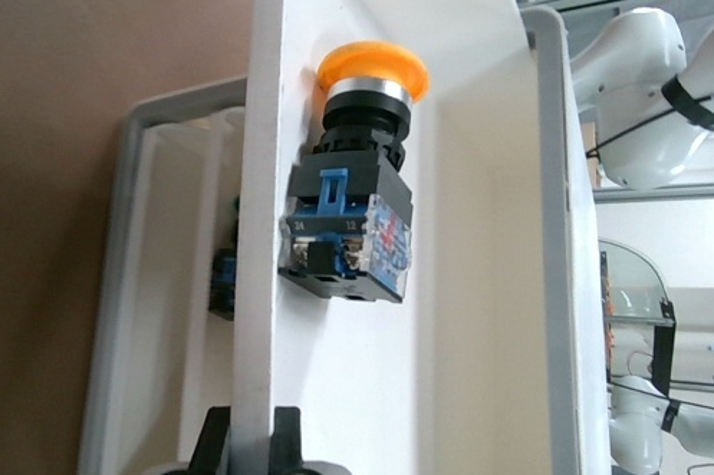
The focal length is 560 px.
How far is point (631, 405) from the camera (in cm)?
134.9
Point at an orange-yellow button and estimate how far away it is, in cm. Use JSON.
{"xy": [378, 59], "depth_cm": 20.6}
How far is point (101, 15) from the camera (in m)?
0.39
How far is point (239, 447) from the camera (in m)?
0.14
